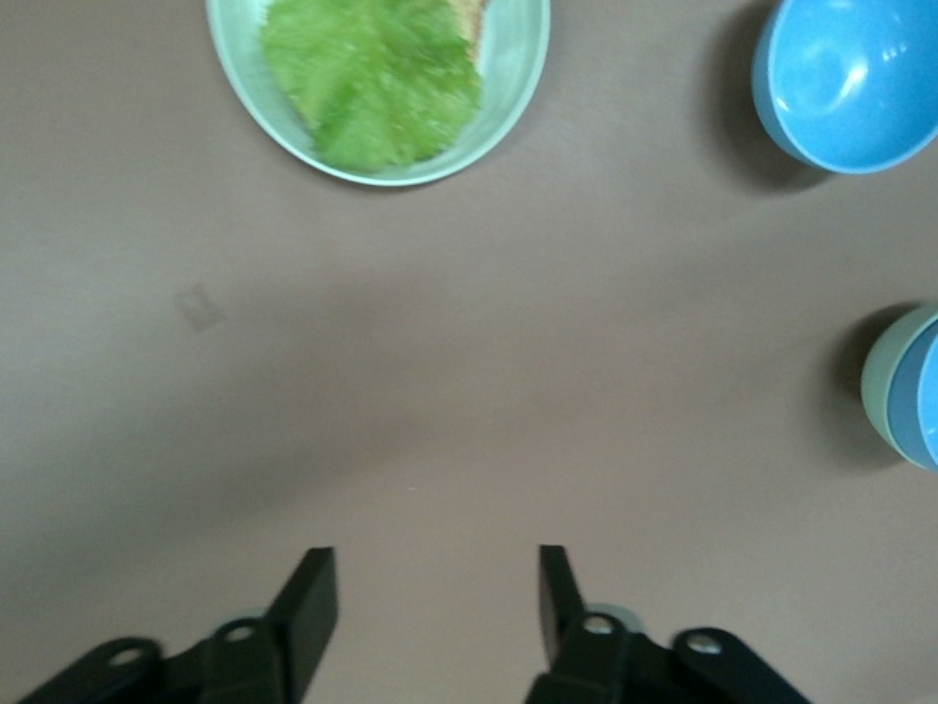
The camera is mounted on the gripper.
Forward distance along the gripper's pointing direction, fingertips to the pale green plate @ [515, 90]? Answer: Roughly 215mm
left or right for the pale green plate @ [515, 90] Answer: Right
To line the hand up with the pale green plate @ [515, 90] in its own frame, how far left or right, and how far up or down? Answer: 36mm right and 215mm up
